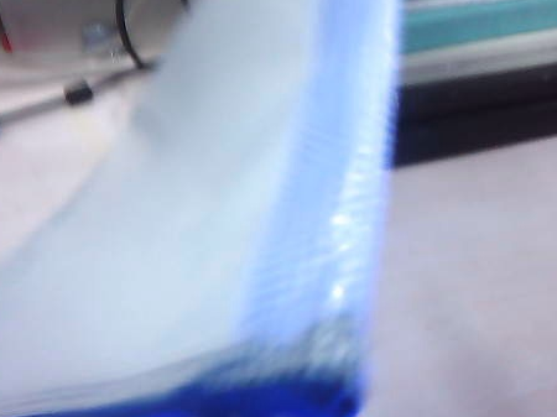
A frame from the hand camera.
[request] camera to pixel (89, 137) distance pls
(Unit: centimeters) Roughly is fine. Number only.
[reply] 46
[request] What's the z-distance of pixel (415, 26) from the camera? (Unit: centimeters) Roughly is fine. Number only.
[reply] 41
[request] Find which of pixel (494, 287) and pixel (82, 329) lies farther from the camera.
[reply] pixel (494, 287)
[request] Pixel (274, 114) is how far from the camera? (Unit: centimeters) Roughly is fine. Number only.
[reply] 26
